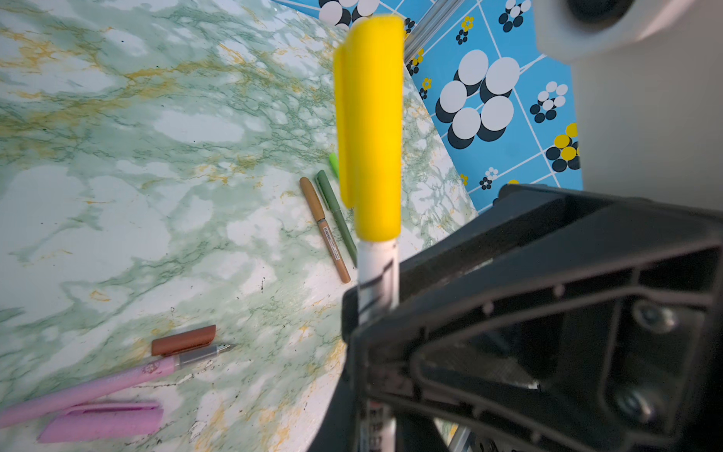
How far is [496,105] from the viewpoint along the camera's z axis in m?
0.61

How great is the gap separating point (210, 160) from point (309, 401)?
256 mm

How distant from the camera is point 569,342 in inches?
2.78

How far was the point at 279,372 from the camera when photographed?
0.867ft

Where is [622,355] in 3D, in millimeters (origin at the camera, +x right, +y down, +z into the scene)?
(65, 30, 63)

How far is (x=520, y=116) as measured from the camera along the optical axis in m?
0.58

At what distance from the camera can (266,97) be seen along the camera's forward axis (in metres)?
0.36

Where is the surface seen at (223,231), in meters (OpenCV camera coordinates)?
(-0.140, 0.004, 0.274)

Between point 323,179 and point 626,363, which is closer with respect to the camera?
point 626,363

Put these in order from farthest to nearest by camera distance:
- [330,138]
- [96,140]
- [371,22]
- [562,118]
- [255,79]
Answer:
1. [562,118]
2. [330,138]
3. [255,79]
4. [96,140]
5. [371,22]

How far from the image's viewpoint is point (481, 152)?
65.6 cm

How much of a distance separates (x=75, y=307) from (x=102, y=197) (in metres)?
0.08

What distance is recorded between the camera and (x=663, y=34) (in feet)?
0.18

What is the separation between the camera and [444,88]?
68.7 centimetres

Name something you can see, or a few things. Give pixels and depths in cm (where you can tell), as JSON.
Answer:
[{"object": "pink cap", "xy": [102, 421], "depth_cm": 18.7}, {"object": "light green cap", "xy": [334, 166]}, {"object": "dark green pen", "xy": [338, 216], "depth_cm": 35.7}, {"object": "pink pen", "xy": [85, 388], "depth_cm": 18.9}, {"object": "brown cap", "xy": [183, 340], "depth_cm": 22.2}]

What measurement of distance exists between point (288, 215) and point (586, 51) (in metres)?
0.30

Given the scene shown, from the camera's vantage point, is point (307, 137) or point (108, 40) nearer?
point (108, 40)

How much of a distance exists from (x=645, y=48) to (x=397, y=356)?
3.74 inches
